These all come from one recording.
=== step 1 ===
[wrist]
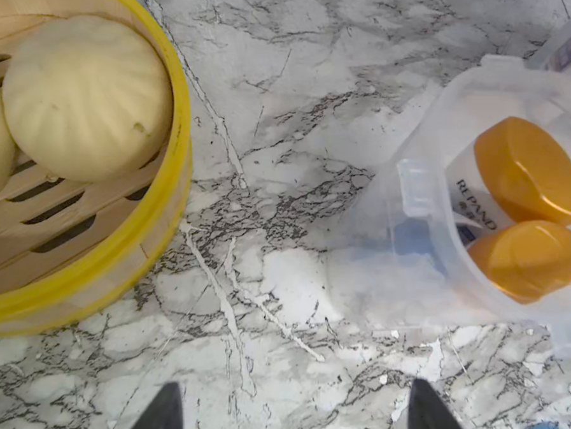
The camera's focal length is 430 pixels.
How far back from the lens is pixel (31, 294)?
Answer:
15.9 cm
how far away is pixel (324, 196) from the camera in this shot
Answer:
25.6 cm
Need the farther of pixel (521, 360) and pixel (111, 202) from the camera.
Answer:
pixel (521, 360)
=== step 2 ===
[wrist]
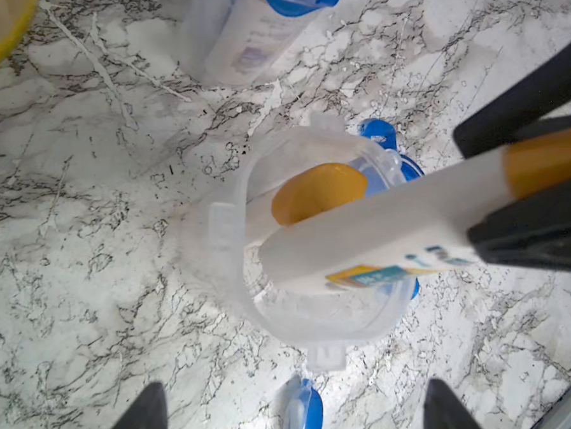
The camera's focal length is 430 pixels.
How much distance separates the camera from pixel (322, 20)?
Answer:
32.5 cm
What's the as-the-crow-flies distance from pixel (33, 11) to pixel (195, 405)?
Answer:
23.4 cm
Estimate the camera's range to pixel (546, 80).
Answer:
9.9 cm
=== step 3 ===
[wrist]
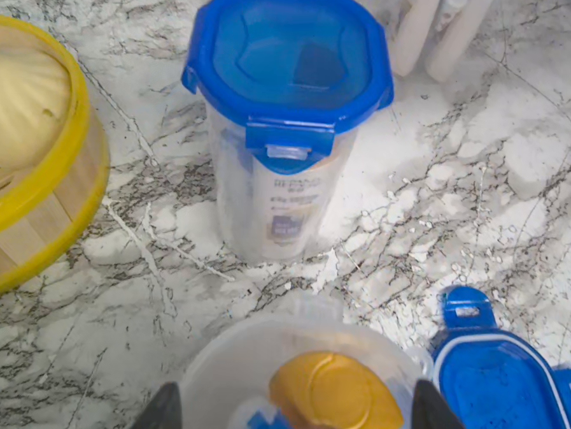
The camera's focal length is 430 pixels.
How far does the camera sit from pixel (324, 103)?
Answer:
15.9 cm
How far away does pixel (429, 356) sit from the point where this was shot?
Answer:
26.4 cm
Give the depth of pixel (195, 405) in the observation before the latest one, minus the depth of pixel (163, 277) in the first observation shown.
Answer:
3.8 cm
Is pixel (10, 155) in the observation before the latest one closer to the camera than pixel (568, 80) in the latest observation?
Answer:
yes
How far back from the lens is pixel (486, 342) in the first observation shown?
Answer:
25.2 cm
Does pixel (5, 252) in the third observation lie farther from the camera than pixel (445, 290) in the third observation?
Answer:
no
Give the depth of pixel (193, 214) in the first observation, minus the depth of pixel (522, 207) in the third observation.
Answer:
-8.0 cm
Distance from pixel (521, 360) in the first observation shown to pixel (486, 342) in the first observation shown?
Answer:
2.2 cm
